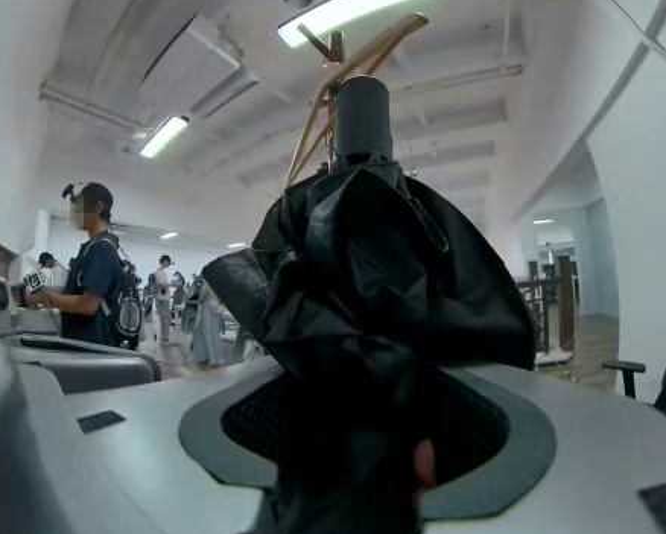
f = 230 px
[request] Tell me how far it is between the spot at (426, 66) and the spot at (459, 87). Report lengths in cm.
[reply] Approximately 67.9cm.
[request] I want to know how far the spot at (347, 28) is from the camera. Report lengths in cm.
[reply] Approximately 145.4cm.
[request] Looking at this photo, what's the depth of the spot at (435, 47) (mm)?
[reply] Approximately 1545mm.
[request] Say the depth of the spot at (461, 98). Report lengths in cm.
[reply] Approximately 227.7cm.
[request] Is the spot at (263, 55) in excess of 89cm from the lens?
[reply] Yes.
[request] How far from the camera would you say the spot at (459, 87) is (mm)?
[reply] Approximately 2087mm.
